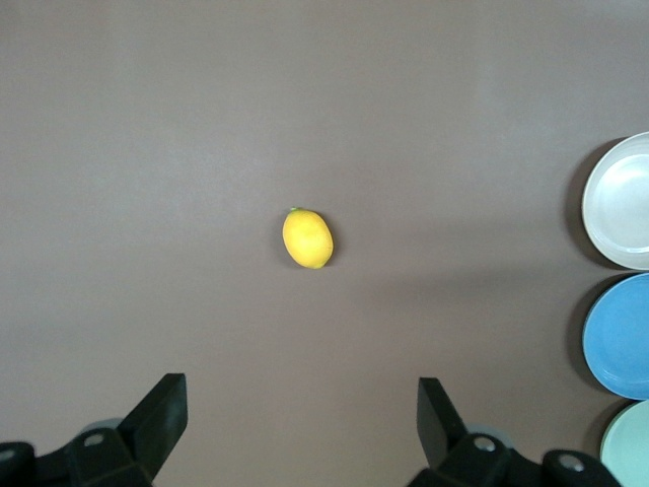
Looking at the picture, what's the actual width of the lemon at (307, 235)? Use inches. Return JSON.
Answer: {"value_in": 2.6}
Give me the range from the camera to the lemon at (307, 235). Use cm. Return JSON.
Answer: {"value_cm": 52.7}
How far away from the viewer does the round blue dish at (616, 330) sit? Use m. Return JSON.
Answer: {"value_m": 0.567}
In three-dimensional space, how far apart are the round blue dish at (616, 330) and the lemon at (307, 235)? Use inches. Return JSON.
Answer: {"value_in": 18.4}
